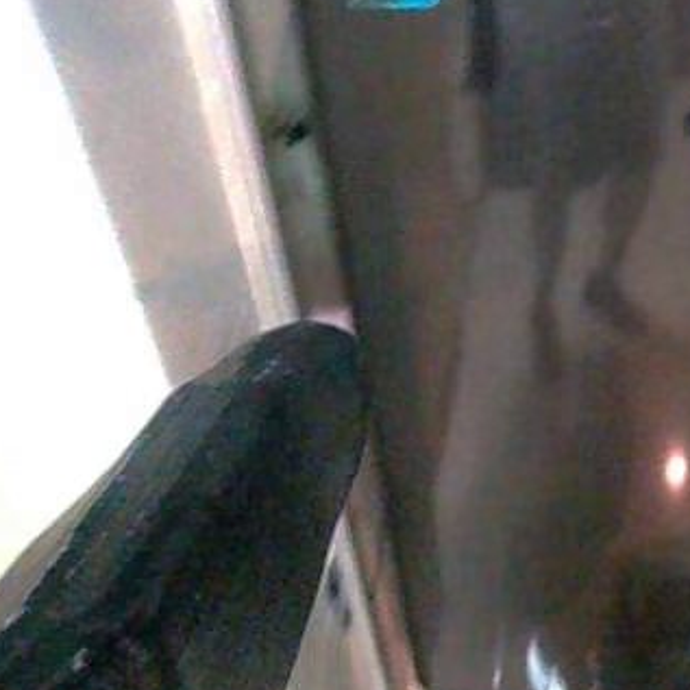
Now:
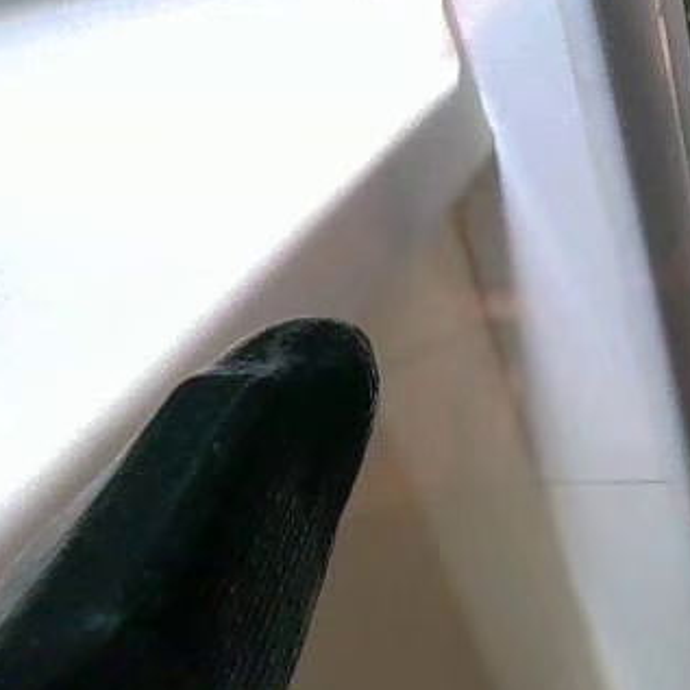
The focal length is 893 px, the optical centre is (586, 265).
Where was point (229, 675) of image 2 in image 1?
on the gripper
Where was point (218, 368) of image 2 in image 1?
on the gripper
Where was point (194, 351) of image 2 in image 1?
out of view
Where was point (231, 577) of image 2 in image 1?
on the gripper
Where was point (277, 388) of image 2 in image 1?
on the gripper
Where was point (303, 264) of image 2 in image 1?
out of view
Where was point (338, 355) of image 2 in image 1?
on the gripper
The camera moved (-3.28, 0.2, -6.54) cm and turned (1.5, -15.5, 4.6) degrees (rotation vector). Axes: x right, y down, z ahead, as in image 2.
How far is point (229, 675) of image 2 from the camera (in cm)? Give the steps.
In image 1: it moves with the camera, so can't triangulate
Depth by eye ≈ 6.4 cm
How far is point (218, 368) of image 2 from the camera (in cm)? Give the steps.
In image 1: it moves with the camera, so can't triangulate
Depth by eye ≈ 8.2 cm
